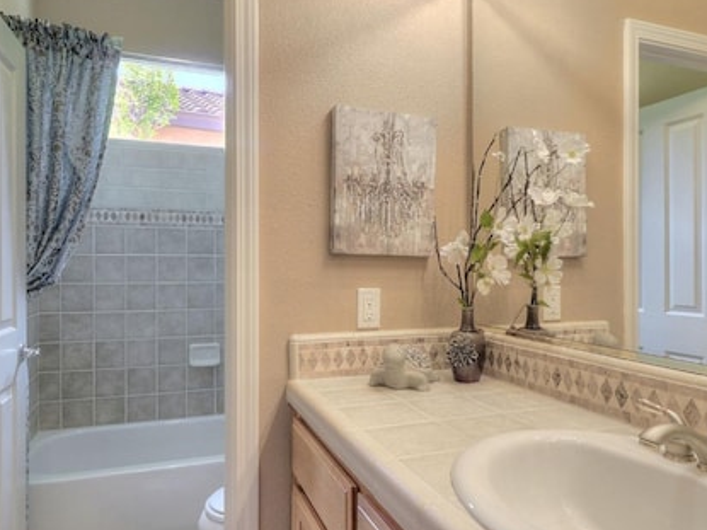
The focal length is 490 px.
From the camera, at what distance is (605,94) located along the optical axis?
1.12 metres

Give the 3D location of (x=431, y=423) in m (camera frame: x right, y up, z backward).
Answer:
(0.16, -0.32, -0.97)

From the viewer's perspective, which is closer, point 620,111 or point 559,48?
point 620,111

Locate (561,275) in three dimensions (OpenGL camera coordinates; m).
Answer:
(0.55, -0.03, -1.26)

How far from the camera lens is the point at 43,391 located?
270cm

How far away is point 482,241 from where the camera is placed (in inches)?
59.0

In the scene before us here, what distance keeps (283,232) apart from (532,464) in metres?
0.84

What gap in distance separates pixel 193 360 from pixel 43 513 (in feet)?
3.43

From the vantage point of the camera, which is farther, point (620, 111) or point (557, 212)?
point (557, 212)

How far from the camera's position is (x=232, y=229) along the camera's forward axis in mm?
1303

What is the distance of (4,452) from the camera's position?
1.70 metres

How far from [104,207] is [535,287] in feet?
8.11

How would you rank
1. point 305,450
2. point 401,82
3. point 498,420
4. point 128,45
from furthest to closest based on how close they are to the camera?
point 128,45
point 401,82
point 305,450
point 498,420

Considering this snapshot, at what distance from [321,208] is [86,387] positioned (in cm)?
214

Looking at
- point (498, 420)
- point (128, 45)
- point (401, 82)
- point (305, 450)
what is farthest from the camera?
point (128, 45)

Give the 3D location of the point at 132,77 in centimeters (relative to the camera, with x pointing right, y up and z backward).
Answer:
(-132, 112, -294)

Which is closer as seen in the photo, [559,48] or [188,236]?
[559,48]

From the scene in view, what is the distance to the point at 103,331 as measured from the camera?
2812 millimetres

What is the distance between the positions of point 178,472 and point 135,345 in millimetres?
895

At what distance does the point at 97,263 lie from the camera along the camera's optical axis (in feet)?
9.24

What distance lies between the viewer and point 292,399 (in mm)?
1297

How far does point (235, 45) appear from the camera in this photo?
51.4 inches

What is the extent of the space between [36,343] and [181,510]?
3.86ft
